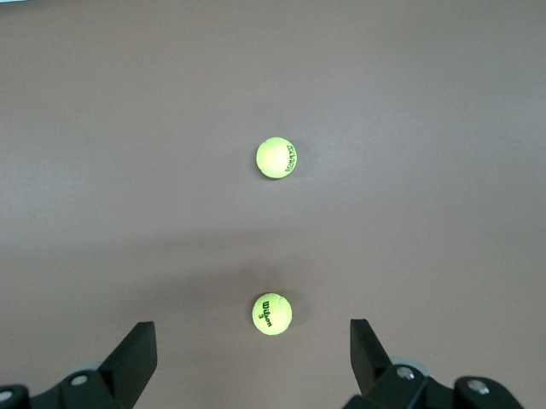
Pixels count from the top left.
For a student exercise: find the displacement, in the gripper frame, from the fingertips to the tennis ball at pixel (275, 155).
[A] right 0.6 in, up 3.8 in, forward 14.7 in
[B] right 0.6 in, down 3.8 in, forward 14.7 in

[A]

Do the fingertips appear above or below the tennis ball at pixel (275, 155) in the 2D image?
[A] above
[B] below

[B]

